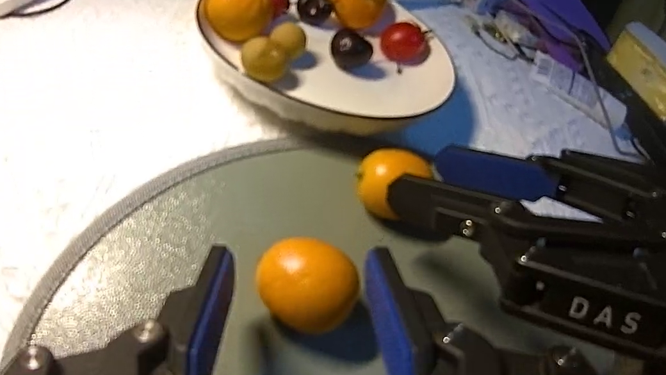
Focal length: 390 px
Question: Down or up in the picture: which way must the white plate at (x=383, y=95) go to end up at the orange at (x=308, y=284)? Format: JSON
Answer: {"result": "down"}

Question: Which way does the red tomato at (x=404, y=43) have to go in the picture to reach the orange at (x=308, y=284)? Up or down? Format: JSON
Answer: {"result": "down"}

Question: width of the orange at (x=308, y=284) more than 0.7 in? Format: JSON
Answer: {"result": true}

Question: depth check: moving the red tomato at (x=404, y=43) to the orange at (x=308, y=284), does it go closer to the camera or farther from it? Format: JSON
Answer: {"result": "closer"}

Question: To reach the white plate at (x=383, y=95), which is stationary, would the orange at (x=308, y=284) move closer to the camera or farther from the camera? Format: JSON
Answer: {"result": "farther"}

